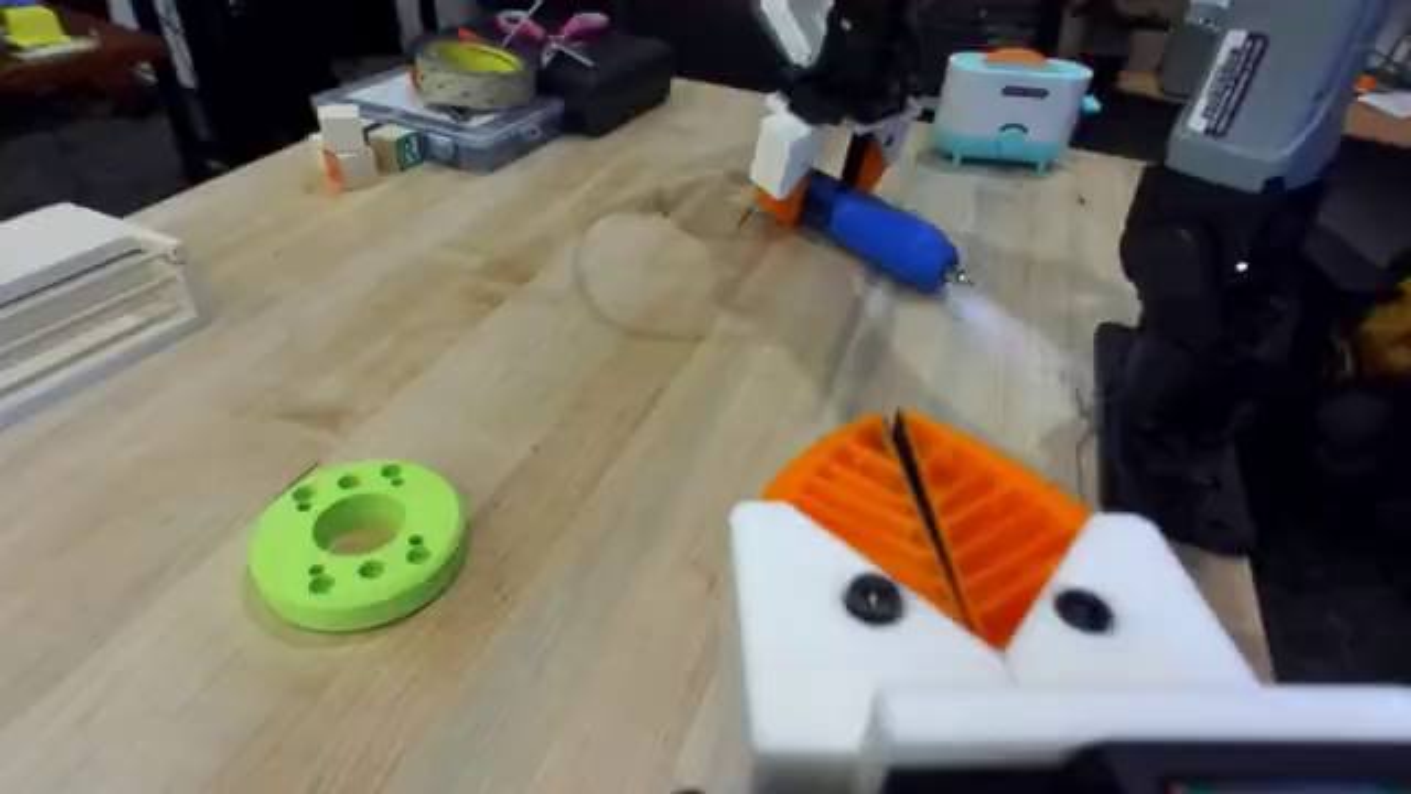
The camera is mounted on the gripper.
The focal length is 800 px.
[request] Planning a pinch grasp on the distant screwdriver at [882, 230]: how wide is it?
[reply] about 4.4 centimetres
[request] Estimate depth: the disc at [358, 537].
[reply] about 36.5 centimetres
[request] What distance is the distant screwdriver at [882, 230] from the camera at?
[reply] about 58.3 centimetres
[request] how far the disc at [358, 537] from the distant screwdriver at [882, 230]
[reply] about 40.7 centimetres
